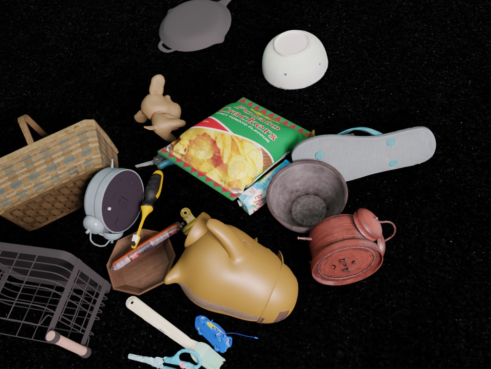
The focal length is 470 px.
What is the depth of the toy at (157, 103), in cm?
101.6
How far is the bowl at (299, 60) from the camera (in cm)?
106.6
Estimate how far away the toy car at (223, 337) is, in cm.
78.3
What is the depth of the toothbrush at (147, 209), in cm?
91.2
